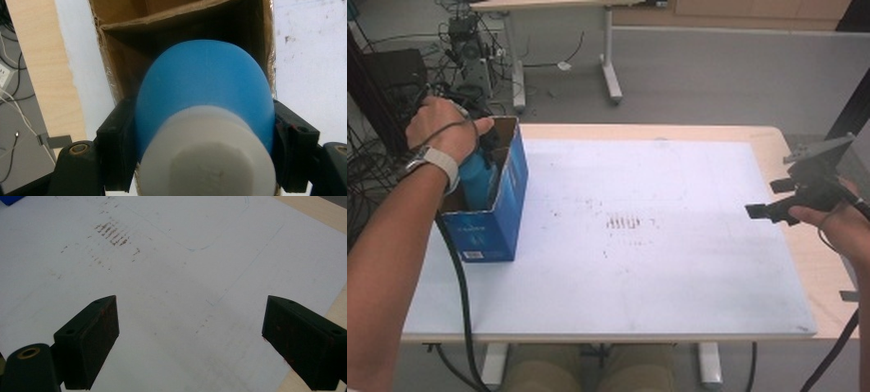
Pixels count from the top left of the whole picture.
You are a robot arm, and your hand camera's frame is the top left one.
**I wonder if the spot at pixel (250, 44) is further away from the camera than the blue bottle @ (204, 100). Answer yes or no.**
yes

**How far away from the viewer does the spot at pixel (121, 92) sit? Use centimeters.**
I'd estimate 13.7 centimeters.

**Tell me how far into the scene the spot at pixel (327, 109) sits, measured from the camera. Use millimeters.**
Looks like 279 millimeters.

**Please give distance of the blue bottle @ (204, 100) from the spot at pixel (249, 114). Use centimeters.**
About 1.8 centimeters, straight-line.

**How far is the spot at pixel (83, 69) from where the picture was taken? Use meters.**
The spot at pixel (83, 69) sits about 0.311 meters away.

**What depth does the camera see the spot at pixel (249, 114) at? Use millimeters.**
Around 75 millimeters.

